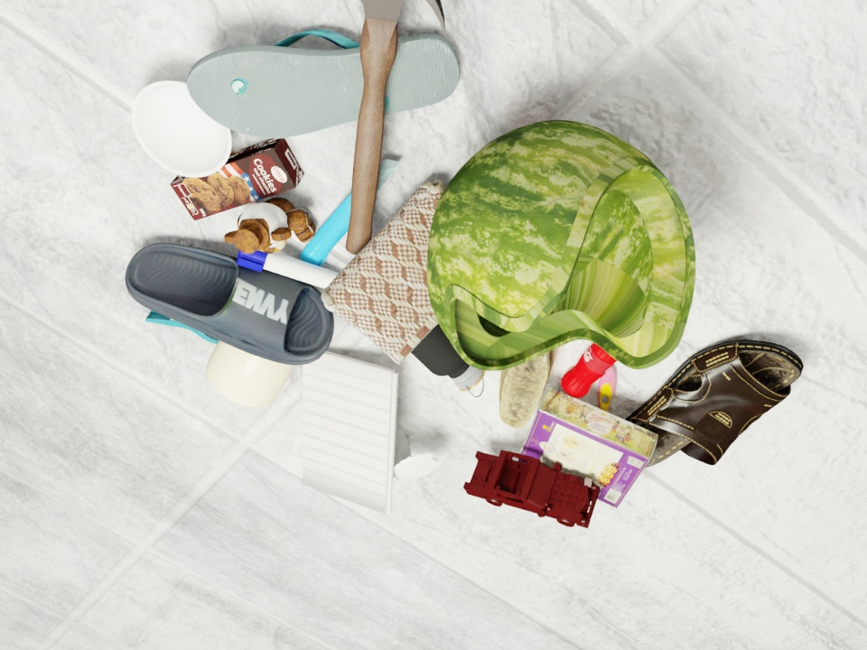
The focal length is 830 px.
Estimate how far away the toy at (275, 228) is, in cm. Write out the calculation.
Edges: (224, 240), (309, 214)
Actual span ~ 9.9 cm
Span in the image = sqrt((309 - 224)**2 + (240 - 214)**2) = 89 px
Depth = focal length * actual span / span in the image = 830 * 9.9 / 89 = 92.3 cm
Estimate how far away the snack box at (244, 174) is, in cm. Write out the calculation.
Edges: (179, 199), (295, 157)
Actual span ~ 13.9 cm
Span in the image = sqrt((295 - 179)**2 + (199 - 157)**2) = 123 px
Depth = focal length * actual span / span in the image = 830 * 13.9 / 123 = 93.8 cm
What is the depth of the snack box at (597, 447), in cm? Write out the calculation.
Edges: (533, 422), (640, 473)
Actual span ~ 15.2 cm
Span in the image = sqrt((640 - 533)**2 + (473 - 422)**2) = 119 px
Depth = focal length * actual span / span in the image = 830 * 15.2 / 119 = 106.0 cm
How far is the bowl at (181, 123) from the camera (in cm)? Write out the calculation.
Edges: (140, 90), (216, 171)
Actual span ~ 11.9 cm
Span in the image = sqrt((216 - 140)**2 + (171 - 90)**2) = 111 px
Depth = focal length * actual span / span in the image = 830 * 11.9 / 111 = 89.0 cm
